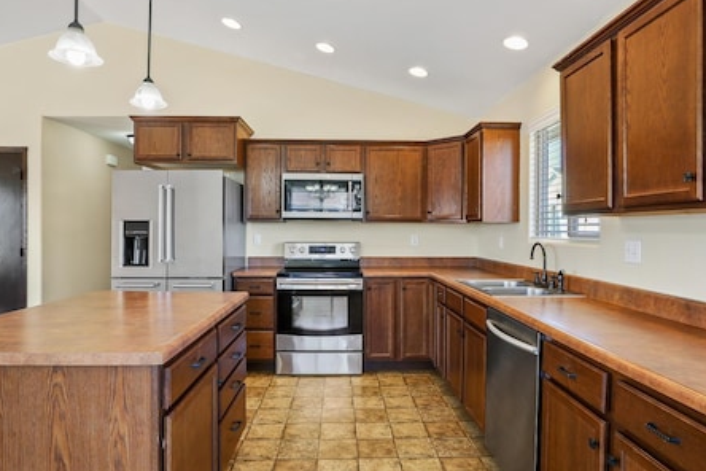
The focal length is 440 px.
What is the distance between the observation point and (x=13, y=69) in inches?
179

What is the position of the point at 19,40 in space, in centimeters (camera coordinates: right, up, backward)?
(-343, 200, -449)

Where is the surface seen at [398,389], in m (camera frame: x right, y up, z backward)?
(0.38, -1.28, -3.63)

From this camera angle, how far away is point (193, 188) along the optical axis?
3.79 metres

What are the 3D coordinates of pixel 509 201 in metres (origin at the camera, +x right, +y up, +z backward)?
(1.30, 0.28, -3.63)

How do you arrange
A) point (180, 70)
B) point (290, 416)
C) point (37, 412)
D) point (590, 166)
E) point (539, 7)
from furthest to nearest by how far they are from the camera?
1. point (180, 70)
2. point (290, 416)
3. point (539, 7)
4. point (590, 166)
5. point (37, 412)

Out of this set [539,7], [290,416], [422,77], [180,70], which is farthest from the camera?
[180,70]

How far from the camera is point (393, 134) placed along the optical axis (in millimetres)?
4633

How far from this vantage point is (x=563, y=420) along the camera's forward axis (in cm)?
166

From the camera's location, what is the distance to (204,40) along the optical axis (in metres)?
4.38

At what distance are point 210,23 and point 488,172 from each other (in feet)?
9.06

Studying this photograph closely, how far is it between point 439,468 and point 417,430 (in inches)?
18.3

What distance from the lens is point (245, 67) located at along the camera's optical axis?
4.62 meters

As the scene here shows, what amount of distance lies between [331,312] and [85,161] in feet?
12.4

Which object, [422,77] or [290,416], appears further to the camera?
[422,77]

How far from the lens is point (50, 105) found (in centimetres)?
457

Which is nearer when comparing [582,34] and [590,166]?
[590,166]

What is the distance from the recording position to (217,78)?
4608mm

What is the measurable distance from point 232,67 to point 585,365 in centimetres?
434

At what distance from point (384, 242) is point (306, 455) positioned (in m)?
2.53

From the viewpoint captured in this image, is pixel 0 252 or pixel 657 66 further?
pixel 0 252

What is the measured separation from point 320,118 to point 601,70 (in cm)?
312

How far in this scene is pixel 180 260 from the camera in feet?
12.4
